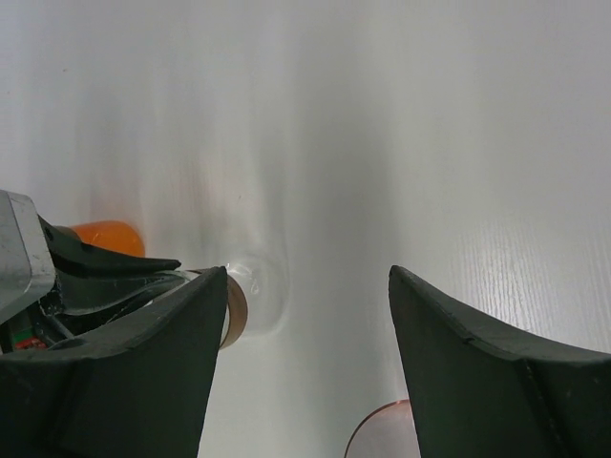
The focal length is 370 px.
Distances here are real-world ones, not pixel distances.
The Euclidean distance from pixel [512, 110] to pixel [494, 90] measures 24 mm.
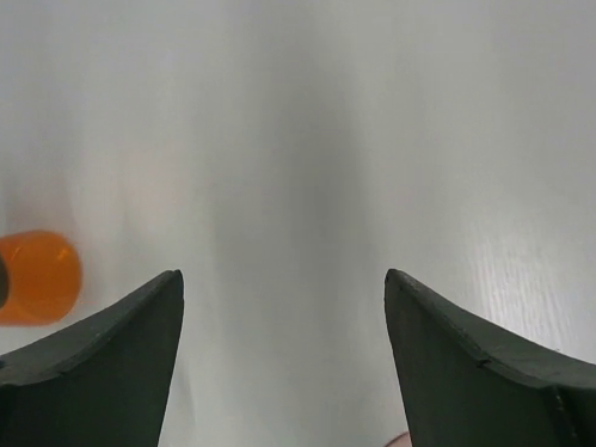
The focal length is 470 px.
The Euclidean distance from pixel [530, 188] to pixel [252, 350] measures 247 mm.
